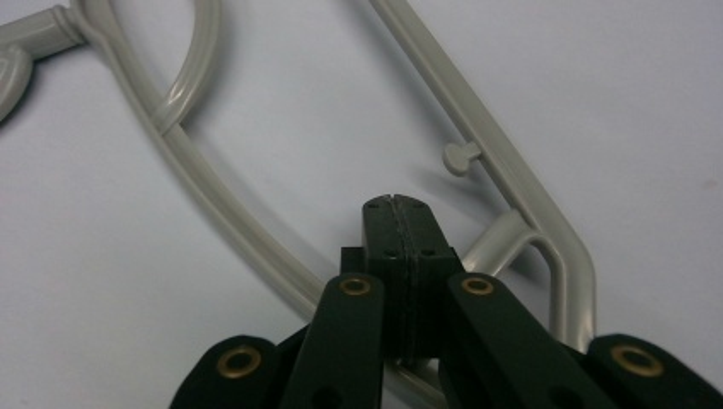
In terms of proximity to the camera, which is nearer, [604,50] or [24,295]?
[24,295]

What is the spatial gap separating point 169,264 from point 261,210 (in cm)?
3.1

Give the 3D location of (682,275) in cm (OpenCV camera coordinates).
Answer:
(9.7, 2.1, 11.1)

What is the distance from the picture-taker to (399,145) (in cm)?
12.6

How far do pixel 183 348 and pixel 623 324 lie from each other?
125 mm

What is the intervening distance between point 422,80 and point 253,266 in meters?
0.088

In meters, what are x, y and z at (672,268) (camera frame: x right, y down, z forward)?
(0.094, 0.019, 0.111)

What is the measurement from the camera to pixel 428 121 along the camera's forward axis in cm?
13.0

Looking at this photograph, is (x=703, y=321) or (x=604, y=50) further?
(x=604, y=50)

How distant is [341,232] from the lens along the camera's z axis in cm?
11.5

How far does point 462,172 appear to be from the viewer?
0.103 metres

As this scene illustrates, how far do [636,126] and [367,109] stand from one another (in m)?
0.095

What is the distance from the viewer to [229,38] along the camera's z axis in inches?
5.65

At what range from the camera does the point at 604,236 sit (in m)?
0.115

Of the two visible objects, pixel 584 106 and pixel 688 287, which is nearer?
pixel 688 287

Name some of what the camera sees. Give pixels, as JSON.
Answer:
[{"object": "hanger", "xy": [196, 196]}]

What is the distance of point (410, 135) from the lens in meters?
0.128

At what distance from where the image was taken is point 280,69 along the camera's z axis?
138 millimetres
